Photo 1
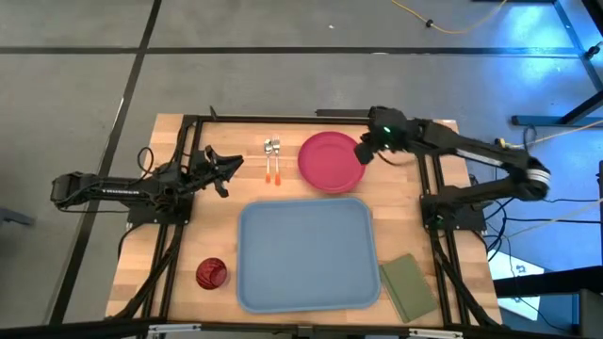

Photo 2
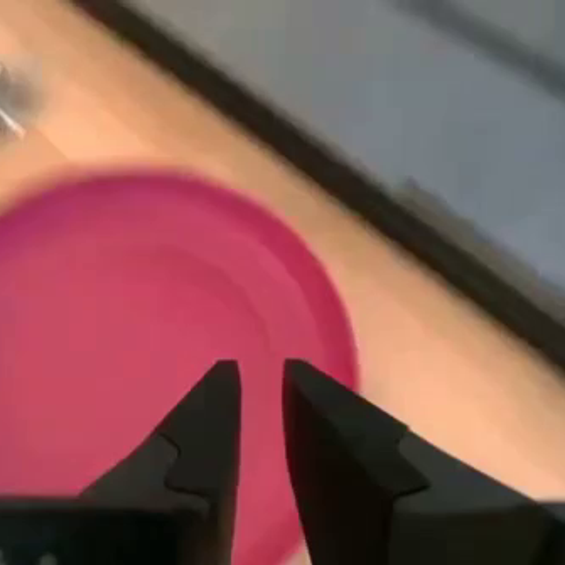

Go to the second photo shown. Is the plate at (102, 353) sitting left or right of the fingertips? left
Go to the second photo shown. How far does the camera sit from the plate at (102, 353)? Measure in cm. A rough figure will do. 31 centimetres
